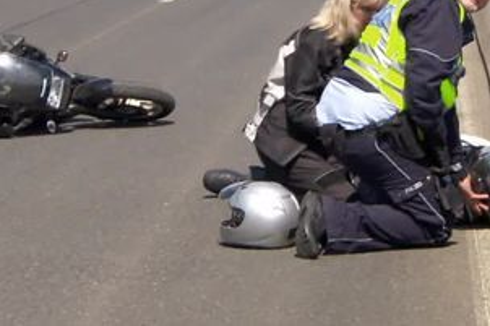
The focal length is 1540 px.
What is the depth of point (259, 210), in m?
6.492
